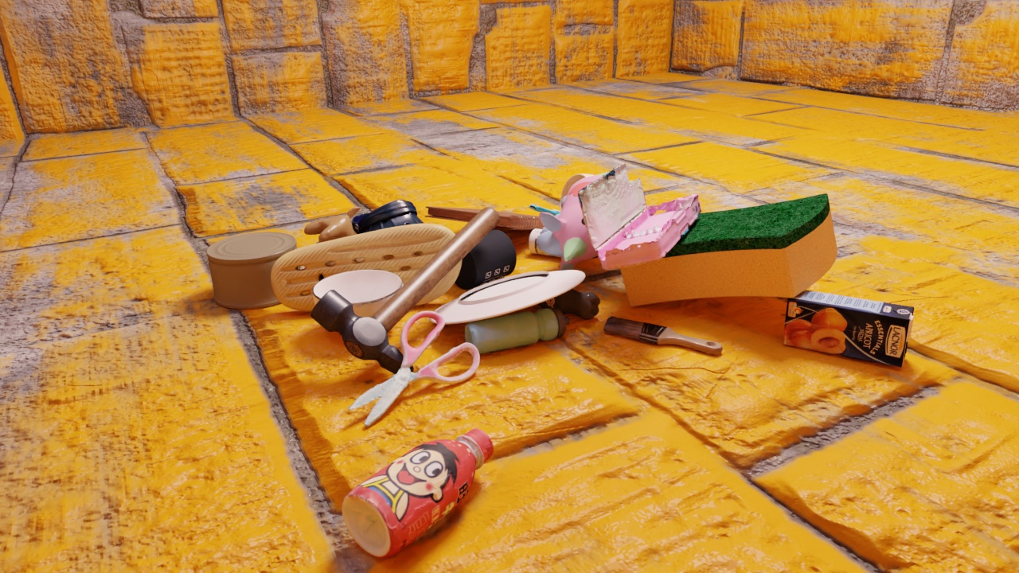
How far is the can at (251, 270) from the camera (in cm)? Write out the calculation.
Edges: (208, 247), (296, 247)
Real size ~ 12.8 cm
Size in the image = 296 - 208 = 88 px
Focal length ~ 730 px
Distance = focal length * real size / size in the image = 730 * 12.8 / 88 = 106.2 cm
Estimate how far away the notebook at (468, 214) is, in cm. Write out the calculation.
Edges: (427, 206), (542, 226)
Real size ~ 19.9 cm
Size in the image = sqrt((542 - 427)**2 + (226 - 206)**2) = 117 px
Distance = focal length * real size / size in the image = 730 * 19.9 / 117 = 124.2 cm
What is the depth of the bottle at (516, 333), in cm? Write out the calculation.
Edges: (465, 339), (567, 319)
Real size ~ 12.7 cm
Size in the image = sqrt((567 - 465)**2 + (339 - 319)**2) = 104 px
Distance = focal length * real size / size in the image = 730 * 12.7 / 104 = 89.1 cm
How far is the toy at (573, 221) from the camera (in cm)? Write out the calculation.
Edges: (531, 252), (638, 180)
Real size ~ 19.3 cm
Size in the image = sqrt((638 - 531)**2 + (252 - 180)**2) = 129 px
Distance = focal length * real size / size in the image = 730 * 19.3 / 129 = 109.2 cm
